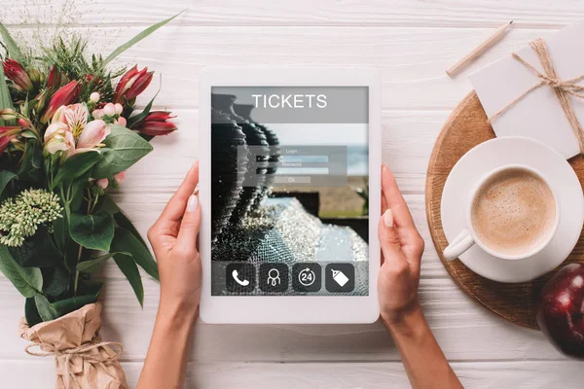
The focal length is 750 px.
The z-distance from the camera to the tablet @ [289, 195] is 71.3 centimetres.
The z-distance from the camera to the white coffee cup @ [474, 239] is 68.1 centimetres.
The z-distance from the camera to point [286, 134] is 71.1 centimetres.
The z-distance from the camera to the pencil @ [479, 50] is 75.9 centimetres.
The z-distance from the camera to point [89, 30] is 76.3 centimetres.
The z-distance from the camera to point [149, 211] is 76.5 centimetres.
